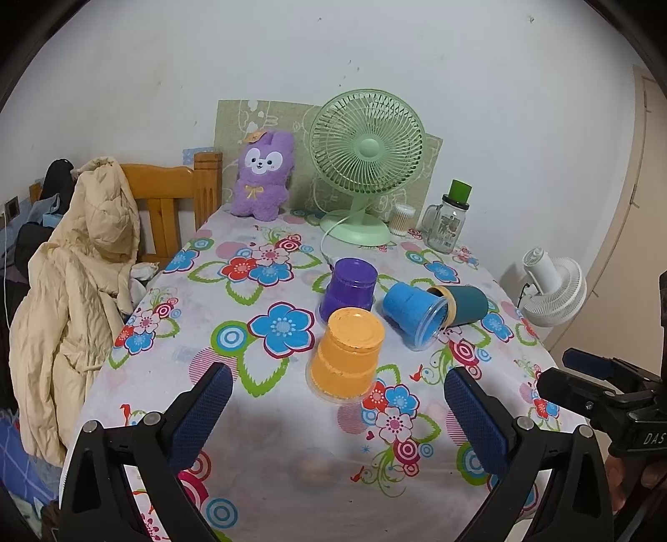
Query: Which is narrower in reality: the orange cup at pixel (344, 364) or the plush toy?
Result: the orange cup
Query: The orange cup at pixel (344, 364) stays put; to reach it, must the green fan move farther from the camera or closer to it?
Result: closer
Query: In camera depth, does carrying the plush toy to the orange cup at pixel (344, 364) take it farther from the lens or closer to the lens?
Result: closer
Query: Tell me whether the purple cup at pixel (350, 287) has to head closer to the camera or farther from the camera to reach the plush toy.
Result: farther
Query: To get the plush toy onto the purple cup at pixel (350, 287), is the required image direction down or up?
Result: down
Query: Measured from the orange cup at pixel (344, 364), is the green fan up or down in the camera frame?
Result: up
